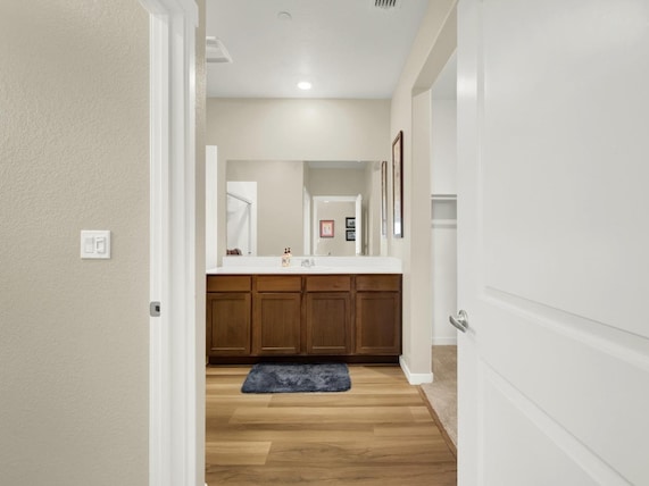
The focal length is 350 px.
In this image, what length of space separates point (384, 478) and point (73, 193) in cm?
178

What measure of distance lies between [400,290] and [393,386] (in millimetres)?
832

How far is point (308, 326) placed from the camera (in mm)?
3162

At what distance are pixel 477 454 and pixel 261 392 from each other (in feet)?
6.22

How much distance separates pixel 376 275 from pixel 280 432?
60.3 inches

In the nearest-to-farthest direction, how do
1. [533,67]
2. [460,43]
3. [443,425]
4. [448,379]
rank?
1. [533,67]
2. [460,43]
3. [443,425]
4. [448,379]

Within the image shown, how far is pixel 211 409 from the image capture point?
7.77ft

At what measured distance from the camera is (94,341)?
1.29 m

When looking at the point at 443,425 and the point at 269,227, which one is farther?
the point at 269,227

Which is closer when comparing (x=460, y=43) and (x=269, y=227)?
(x=460, y=43)

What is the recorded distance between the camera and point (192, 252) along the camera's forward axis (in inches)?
51.0

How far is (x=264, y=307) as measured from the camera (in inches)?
125

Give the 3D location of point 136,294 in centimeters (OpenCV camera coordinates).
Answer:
(-67, 18, 128)

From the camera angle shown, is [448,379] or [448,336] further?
[448,336]

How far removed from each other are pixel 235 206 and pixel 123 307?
2496 millimetres

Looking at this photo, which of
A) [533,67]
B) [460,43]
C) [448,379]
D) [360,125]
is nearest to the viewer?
[533,67]

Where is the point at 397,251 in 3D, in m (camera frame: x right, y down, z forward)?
(0.68, 0.08, 3.28)

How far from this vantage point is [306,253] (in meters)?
3.68

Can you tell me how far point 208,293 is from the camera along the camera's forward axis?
3.20 m

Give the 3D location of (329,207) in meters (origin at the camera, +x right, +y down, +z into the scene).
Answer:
(0.05, -0.37, 3.67)

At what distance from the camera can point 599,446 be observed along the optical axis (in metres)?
0.56

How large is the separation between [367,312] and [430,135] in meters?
1.58

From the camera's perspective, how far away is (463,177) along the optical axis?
1.13 m
